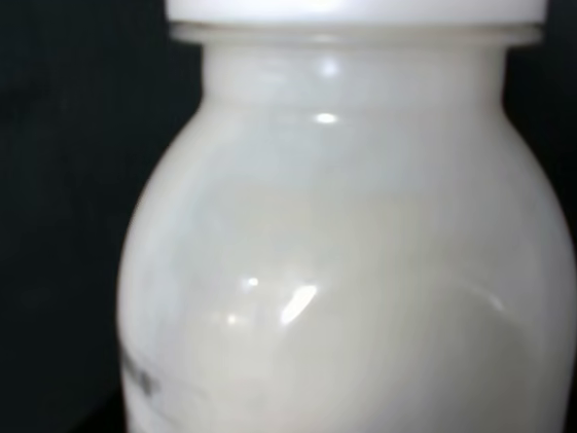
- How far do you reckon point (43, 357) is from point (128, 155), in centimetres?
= 6
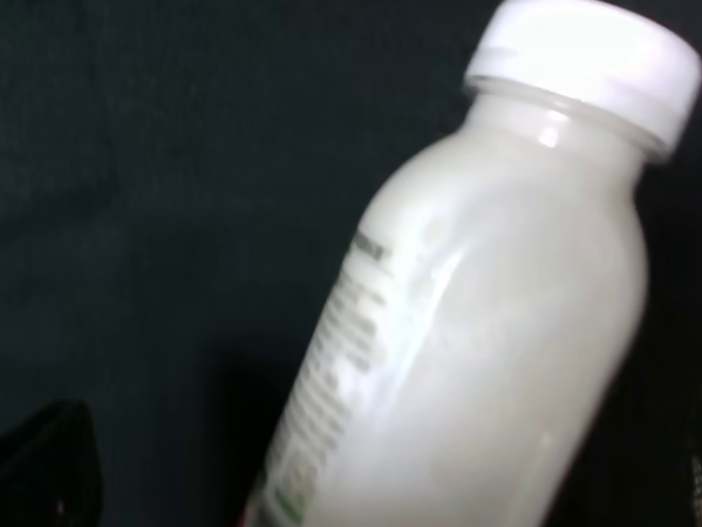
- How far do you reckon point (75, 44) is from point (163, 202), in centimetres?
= 4
